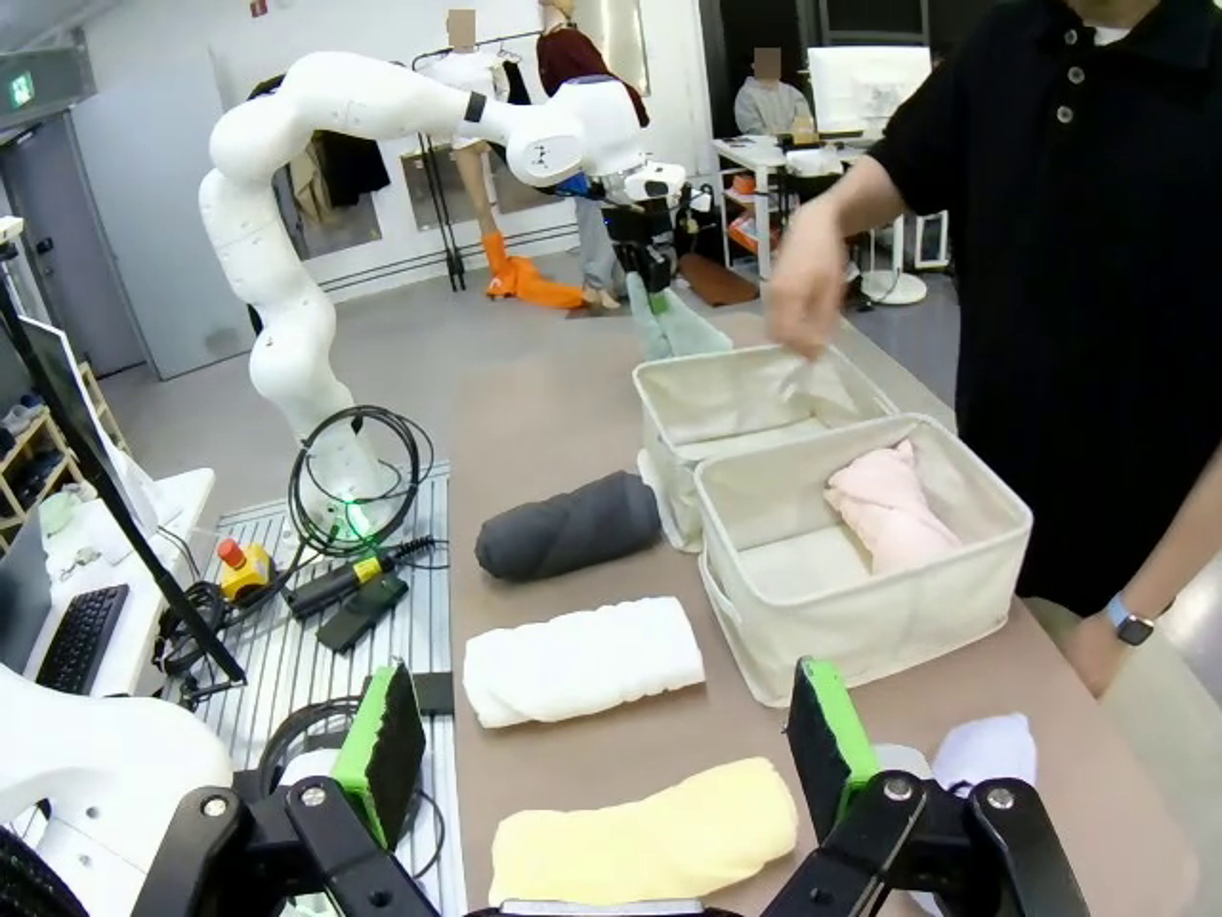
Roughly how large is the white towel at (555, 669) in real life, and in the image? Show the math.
True span ≈ 21.2 cm
Endpoints: (467, 689), (694, 638)
Span in pixels = sqrt((694 - 467)^2 + (689 - 638)^2) = 233 px
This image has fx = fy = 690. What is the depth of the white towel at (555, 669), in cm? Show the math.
Distance from the camera = focal length * true span / span in pixels = 690 * 21.2 / 233 = 62.8 cm
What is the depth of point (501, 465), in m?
0.991
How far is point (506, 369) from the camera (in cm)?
123.7
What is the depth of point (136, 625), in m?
0.922
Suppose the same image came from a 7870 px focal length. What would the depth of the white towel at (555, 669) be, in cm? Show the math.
Distance from the camera = focal length * true span / span in pixels = 7870 * 21.2 / 233 = 716.1 cm
